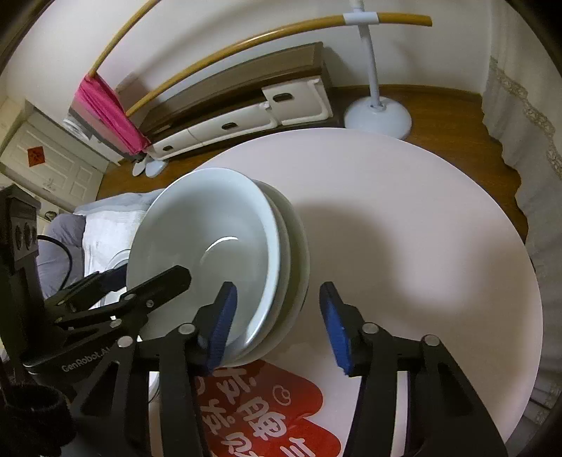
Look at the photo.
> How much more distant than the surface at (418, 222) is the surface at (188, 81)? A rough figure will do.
1029 mm
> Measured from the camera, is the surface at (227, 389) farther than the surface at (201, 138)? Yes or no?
No
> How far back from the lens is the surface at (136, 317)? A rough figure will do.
93 mm
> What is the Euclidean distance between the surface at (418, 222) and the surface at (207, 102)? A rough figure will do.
1243 mm
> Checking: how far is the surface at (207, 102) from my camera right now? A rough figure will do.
1021 mm
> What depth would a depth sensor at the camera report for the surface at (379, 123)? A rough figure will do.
906 mm
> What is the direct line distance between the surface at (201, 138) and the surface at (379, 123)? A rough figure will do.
1103 mm
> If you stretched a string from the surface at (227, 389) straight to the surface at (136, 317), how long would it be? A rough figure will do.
129 mm
